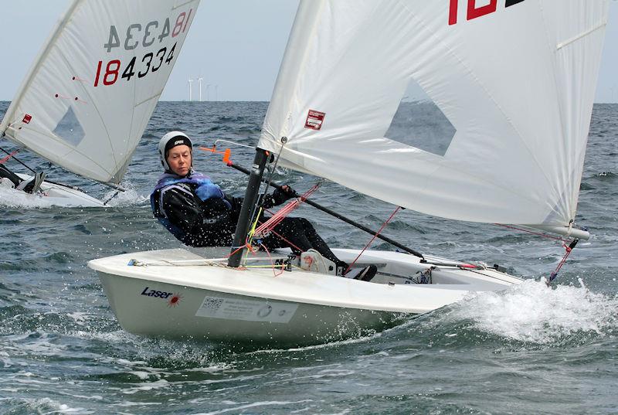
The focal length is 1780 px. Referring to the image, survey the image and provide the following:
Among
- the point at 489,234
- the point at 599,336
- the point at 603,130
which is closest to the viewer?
the point at 599,336

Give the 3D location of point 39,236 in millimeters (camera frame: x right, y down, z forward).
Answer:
(-2434, 265, 16062)

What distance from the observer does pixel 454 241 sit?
53.9 ft

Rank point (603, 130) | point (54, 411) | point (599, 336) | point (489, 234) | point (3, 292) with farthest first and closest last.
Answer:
point (603, 130), point (489, 234), point (3, 292), point (599, 336), point (54, 411)

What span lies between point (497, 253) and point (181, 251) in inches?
228

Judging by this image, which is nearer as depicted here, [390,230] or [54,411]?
[54,411]

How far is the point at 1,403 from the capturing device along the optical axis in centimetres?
745

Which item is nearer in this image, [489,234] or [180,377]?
[180,377]

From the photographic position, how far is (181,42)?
18.1 metres

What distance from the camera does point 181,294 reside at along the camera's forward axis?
28.4ft

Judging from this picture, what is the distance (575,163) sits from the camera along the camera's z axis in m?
9.92

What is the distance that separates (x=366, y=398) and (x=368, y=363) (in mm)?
1096

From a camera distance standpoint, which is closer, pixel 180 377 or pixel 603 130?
pixel 180 377

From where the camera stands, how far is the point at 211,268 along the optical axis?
929 centimetres

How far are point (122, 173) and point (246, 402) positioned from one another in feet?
42.3

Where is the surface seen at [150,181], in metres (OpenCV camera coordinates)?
(-2.25, -0.37, 25.22)

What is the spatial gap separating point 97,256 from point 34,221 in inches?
141

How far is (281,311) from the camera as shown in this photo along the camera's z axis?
29.3 ft

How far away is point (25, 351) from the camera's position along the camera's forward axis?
9.14 m

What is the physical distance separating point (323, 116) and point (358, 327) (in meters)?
1.12

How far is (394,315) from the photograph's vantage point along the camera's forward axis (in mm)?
9297

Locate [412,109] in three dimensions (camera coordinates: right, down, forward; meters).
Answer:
(0.55, -0.52, 9.51)

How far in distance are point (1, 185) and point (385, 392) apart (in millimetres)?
13400
